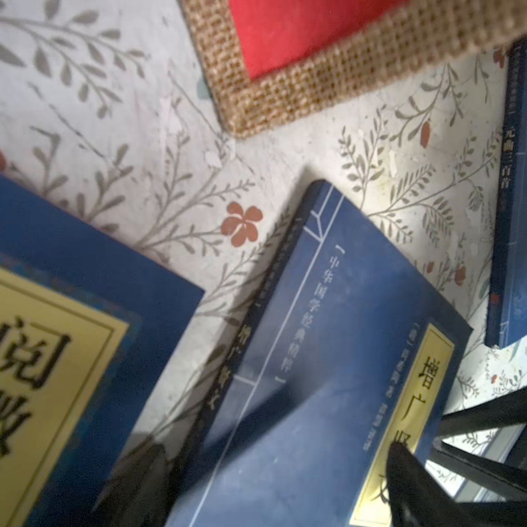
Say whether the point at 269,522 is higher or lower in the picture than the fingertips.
The point at 269,522 is lower in the picture.
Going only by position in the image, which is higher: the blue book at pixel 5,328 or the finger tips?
The blue book at pixel 5,328 is higher in the image.
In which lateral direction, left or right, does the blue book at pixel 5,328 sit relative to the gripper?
Easy: left.
